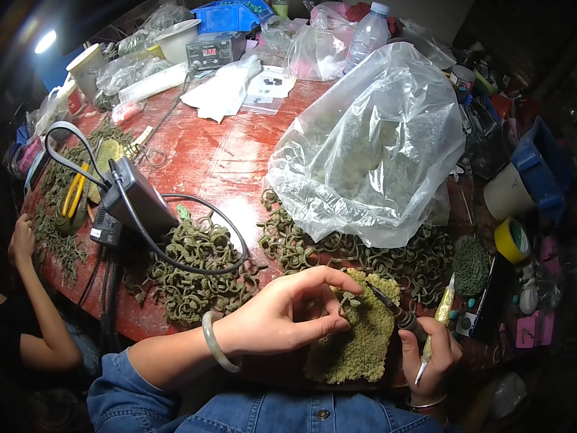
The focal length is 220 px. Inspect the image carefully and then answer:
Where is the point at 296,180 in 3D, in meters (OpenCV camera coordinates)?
(0.009, -0.038, 0.236)

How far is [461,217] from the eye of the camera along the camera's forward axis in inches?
12.63

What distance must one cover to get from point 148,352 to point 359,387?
10.68 inches

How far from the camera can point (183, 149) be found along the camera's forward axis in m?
0.350

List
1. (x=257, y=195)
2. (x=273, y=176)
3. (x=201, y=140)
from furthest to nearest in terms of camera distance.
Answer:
(x=201, y=140) → (x=257, y=195) → (x=273, y=176)

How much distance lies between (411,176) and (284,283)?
0.170m

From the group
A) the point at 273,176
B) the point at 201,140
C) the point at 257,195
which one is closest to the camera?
the point at 273,176

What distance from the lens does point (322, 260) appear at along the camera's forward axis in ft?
0.953

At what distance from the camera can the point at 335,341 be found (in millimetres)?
211

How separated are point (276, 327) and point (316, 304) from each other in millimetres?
67

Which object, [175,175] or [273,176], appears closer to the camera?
[273,176]

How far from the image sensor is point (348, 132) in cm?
21.8

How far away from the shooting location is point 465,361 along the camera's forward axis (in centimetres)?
22.6

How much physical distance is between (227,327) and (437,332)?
0.740 feet

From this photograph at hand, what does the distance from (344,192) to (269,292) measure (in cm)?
14.3

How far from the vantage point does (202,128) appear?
36.9cm

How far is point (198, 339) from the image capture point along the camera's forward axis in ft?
0.601

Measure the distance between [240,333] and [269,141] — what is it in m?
0.294

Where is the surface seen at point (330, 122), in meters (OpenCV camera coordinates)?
(0.050, -0.116, 0.254)

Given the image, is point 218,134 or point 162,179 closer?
point 162,179

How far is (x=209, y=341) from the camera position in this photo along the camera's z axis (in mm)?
170

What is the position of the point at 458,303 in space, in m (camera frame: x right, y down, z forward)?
(0.279, 0.142, 0.267)
